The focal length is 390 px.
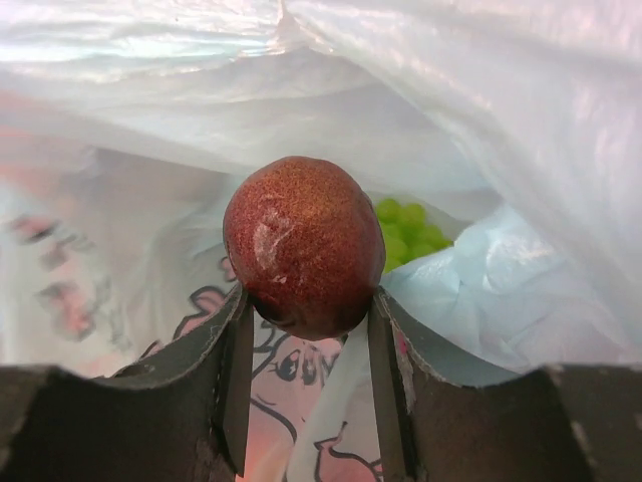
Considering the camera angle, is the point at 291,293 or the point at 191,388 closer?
the point at 191,388

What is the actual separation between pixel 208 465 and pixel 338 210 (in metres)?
0.074

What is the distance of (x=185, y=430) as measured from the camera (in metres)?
0.064

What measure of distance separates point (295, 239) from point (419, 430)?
6.2 centimetres

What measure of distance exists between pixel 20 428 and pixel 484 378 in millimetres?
63

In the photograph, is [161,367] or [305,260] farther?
[305,260]

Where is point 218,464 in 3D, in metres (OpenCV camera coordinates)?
(-0.022, 0.048, 0.084)

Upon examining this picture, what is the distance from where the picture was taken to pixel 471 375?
69mm

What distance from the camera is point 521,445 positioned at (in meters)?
0.044

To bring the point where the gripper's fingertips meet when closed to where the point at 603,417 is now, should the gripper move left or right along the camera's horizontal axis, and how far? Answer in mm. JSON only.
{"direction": "right", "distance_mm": 25}

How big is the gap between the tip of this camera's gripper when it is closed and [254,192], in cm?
4.8

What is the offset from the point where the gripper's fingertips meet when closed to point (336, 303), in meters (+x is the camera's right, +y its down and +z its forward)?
(0.007, -0.001, -0.026)

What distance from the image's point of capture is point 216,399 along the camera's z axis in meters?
0.083

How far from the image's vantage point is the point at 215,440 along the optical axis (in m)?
0.082

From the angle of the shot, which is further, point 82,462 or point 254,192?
point 254,192

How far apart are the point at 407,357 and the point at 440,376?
16 mm

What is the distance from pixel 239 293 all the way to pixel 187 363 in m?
0.051

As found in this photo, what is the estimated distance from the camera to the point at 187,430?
6.5 cm

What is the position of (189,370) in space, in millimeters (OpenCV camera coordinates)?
(-25, 24, 74)

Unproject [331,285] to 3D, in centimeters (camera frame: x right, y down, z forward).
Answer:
(0.4, 1.3, 12.0)

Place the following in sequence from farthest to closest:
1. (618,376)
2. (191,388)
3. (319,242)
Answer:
1. (319,242)
2. (191,388)
3. (618,376)

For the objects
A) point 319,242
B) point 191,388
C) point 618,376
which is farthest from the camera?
point 319,242

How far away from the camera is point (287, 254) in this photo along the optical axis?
4.61 inches

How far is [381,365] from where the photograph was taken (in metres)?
0.115

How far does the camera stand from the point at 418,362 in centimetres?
7.9
